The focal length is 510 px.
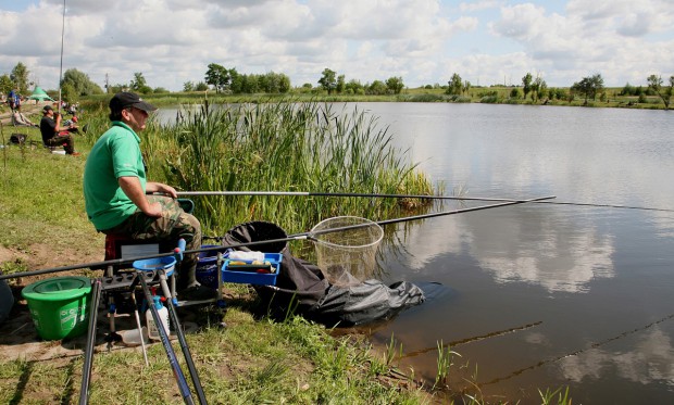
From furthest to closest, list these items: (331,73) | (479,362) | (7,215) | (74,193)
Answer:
(331,73) > (74,193) > (7,215) > (479,362)

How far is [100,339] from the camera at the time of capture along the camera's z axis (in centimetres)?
308

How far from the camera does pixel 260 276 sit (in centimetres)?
342

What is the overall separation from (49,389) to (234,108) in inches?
164

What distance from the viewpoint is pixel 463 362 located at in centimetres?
370

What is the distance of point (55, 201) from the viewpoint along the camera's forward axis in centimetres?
626

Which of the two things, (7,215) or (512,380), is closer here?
(512,380)

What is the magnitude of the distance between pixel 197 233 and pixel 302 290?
0.85 m

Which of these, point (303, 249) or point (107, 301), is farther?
point (303, 249)

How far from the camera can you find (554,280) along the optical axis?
5316 millimetres

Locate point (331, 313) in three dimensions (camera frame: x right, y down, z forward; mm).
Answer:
(-45, 838, 3859)

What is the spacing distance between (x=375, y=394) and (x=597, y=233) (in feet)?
17.5

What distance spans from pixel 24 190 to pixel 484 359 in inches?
234

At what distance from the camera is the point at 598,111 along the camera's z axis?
125ft

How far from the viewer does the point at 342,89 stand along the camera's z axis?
7375cm

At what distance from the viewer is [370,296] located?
13.5ft

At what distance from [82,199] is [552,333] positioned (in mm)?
5710

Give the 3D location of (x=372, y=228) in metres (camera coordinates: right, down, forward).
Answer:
(0.33, 0.24, 4.71)

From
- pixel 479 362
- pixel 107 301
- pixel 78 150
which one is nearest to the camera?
pixel 107 301

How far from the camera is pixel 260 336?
3.35 m

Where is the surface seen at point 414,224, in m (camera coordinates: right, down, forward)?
(1.17, 0.33, 7.70)

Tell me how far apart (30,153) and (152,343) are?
26.8 feet

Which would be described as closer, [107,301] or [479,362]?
[107,301]
